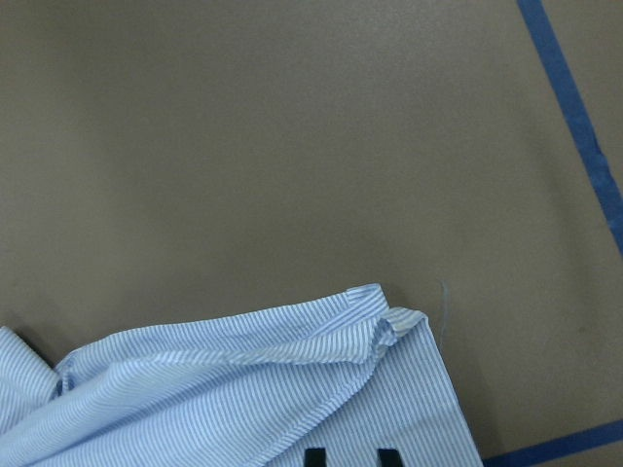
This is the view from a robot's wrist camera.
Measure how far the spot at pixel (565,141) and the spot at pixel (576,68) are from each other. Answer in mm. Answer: 35 millimeters
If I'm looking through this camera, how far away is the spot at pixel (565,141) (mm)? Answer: 215 millimeters
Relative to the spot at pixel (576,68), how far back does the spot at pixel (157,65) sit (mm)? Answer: 39 millimeters
